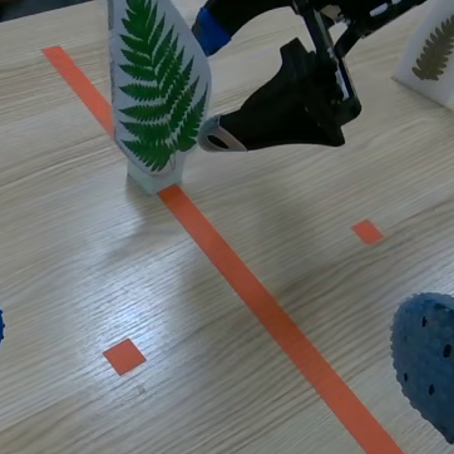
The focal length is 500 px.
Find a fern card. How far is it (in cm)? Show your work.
Position in the image: (157, 79)
Opposite edges: (112, 90), (211, 84)
Apparent size = sqrt((211 - 112)^2 + (90 - 84)^2) = 99 px
True size: about 5.9 cm
Depth = focal length * true size / apparent size = 500 * 5.9 / 99 = 29.8 cm
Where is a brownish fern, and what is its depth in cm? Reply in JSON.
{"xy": [442, 42], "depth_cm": 41.3}
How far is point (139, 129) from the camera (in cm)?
31.0
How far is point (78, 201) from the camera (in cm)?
35.9
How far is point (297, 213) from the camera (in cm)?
36.5
